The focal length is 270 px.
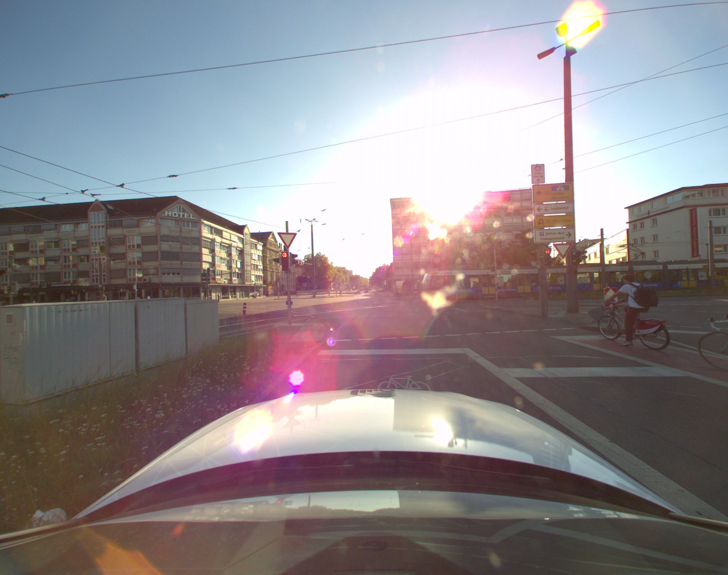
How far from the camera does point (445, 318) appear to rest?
13.0 meters

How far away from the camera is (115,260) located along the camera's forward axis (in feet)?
171

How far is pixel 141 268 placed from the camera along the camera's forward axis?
49.9 metres

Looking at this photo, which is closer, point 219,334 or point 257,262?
point 219,334

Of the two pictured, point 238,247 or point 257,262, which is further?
point 257,262

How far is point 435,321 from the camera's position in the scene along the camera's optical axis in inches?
473

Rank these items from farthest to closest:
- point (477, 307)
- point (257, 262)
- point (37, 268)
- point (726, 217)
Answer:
point (257, 262), point (37, 268), point (726, 217), point (477, 307)

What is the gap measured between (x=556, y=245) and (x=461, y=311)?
5.80 m

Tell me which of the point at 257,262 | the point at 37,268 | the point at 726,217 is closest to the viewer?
the point at 726,217

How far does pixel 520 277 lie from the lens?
30754 millimetres

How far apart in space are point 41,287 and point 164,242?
22384mm

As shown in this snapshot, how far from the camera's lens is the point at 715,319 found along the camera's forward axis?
4.68 m

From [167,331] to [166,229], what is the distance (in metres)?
58.0

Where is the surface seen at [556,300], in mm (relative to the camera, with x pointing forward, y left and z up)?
(21832, -15010, -1188)

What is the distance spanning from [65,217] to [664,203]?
10967 centimetres

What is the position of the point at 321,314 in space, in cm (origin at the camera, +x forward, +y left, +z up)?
(1613, 280, -169)

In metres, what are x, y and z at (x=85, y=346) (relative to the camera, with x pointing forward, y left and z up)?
(3.51, 3.66, -0.78)

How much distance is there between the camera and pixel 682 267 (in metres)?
28.4

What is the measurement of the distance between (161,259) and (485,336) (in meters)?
59.0

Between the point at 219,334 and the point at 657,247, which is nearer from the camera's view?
the point at 219,334

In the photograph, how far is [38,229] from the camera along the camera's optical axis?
5218 cm

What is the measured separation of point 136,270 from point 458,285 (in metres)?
56.5

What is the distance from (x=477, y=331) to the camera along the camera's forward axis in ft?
29.5
